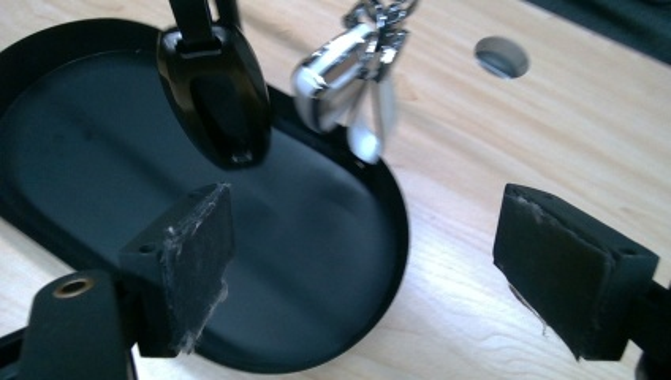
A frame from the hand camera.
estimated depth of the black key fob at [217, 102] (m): 0.144
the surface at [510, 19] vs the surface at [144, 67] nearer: surface at [144, 67]
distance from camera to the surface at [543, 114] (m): 0.283
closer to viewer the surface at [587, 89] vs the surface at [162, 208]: surface at [162, 208]
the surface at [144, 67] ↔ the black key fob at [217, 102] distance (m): 0.164
